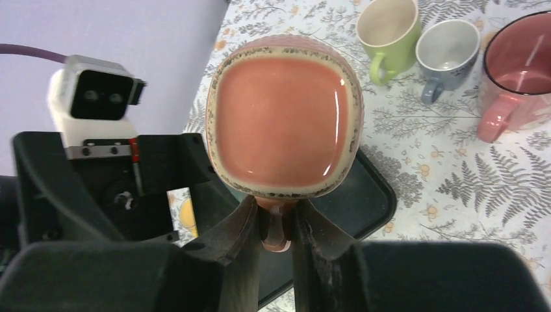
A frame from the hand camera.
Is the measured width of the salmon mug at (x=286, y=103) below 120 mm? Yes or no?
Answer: yes
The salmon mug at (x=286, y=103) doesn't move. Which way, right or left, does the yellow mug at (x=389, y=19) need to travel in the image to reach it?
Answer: left
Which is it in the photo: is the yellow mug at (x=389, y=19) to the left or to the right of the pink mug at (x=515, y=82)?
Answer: left
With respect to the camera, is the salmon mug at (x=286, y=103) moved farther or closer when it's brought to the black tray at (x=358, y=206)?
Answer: farther
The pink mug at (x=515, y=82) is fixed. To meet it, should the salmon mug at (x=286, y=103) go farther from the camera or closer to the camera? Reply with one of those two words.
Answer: farther
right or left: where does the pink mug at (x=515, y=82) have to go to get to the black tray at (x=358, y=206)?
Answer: left
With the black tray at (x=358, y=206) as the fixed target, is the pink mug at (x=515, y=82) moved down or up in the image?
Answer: down
